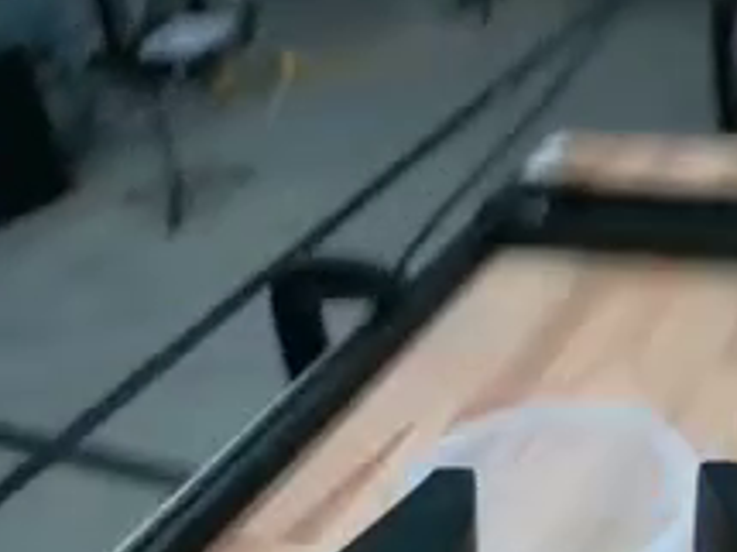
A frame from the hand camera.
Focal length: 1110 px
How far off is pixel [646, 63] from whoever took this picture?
139.2 in.

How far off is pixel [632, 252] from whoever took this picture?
27.7 in.

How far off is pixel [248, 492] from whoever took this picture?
22.0 in.

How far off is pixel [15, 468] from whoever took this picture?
87.1 in.

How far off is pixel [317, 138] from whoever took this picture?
140.1 in.

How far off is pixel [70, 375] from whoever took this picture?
98.7 in.

